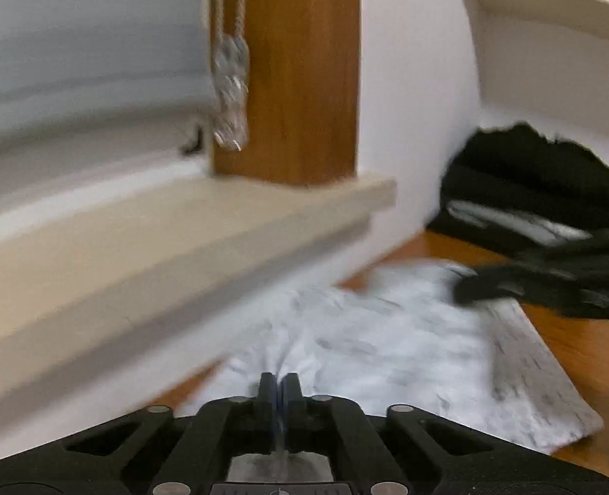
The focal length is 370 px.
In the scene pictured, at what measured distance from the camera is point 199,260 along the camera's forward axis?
188mm

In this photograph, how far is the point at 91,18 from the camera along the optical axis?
0.618 feet

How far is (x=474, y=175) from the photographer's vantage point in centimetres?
56.2

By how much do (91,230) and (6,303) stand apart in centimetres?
8.9

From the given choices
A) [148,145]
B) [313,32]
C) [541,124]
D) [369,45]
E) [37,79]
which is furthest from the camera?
[541,124]

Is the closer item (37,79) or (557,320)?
(37,79)

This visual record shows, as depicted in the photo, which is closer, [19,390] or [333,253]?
[19,390]

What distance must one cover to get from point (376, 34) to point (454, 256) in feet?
0.99

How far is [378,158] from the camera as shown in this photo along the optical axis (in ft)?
1.29

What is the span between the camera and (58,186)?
0.746 ft

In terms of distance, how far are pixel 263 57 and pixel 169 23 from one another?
0.08 m

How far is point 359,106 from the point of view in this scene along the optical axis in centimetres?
33.8

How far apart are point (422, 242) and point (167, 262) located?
42.2cm

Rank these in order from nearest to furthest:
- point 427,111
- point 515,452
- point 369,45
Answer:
point 515,452 < point 369,45 < point 427,111

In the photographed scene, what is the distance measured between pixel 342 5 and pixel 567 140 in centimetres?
64.6

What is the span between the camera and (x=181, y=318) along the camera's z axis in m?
0.23

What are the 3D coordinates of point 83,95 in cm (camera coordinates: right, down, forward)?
(-14.1, -10.4, 20.1)

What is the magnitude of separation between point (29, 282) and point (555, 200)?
63.8 cm

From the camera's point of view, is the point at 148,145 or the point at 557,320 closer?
the point at 148,145

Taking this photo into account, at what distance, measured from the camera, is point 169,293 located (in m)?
0.17

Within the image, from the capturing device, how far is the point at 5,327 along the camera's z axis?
111 millimetres

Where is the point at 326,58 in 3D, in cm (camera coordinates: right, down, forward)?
(1.9, -14.7, 26.5)

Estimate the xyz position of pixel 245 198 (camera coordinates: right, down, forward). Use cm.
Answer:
(-4.2, -3.6, 27.0)
